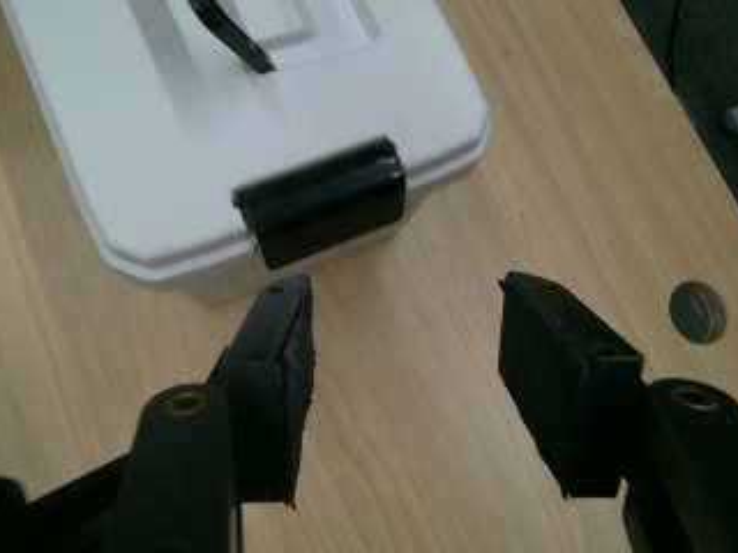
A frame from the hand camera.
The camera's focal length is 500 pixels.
<question>What's farther from the viewpoint: the point at (395, 190) or the point at (614, 97)?</question>
<answer>the point at (614, 97)</answer>
<question>Report the depth value at the black latch @ (324, 213).</question>
<answer>20.3 cm</answer>
<question>How far would I have to move to get from the point at (199, 296) to the black latch @ (324, 213) in a straight line?</question>
<answer>12.3 cm</answer>
<question>Tell me the distance from the viewpoint to the point at (211, 114).</question>
<answer>20.2 cm</answer>
<question>Give me the range from the camera to the point at (349, 178).</question>
<answer>20.4 cm</answer>
<question>what depth is the point at (515, 125) at</question>
<answer>39.1 cm</answer>
